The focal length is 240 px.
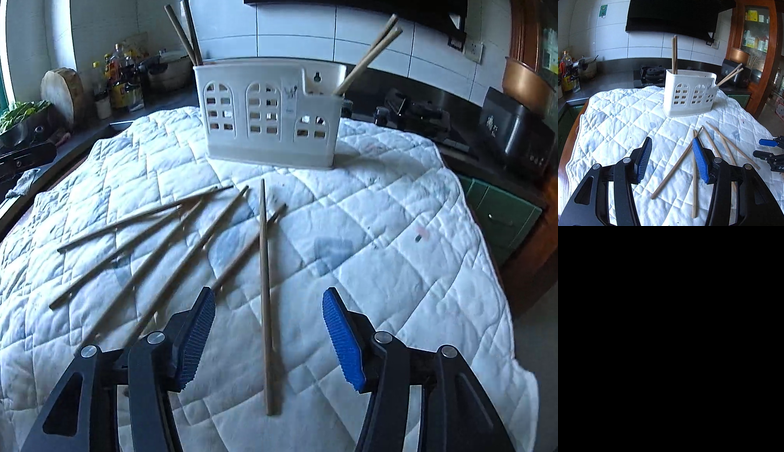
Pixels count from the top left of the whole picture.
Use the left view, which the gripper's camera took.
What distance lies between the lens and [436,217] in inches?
10.21

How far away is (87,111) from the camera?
0.647 meters

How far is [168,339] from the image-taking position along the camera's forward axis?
0.232 feet

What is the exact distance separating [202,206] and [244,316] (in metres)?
0.142

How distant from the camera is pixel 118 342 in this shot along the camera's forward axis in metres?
0.141

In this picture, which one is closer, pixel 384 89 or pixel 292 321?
pixel 292 321

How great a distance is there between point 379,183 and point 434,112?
22.51 inches

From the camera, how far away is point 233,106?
276mm

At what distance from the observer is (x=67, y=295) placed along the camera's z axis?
15.9 cm

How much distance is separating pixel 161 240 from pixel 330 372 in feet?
0.642

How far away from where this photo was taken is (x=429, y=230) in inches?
9.48

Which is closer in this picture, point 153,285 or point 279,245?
point 153,285

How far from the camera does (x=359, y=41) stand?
2.350 feet

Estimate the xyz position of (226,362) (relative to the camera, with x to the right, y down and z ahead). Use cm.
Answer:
(-3.5, 9.4, 14.3)

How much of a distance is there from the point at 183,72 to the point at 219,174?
849mm

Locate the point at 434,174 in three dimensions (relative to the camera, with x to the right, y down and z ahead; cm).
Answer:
(26.1, -8.8, 33.5)

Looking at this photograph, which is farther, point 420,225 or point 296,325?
point 420,225
